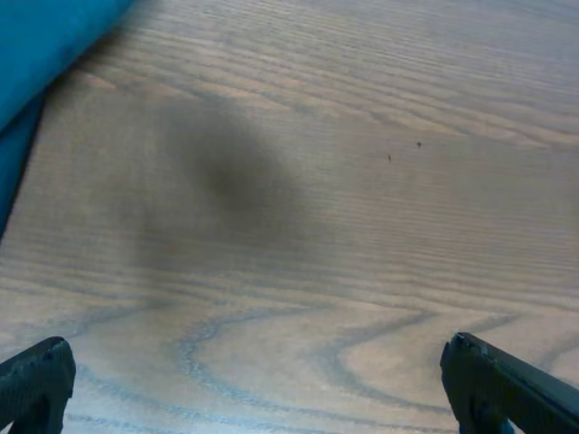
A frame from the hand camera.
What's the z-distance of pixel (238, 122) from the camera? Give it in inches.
13.8
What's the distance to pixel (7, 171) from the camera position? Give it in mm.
254
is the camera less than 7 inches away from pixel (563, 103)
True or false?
False
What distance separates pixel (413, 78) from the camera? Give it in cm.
42.0
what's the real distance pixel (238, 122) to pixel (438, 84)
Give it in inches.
8.8
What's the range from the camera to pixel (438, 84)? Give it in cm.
42.6
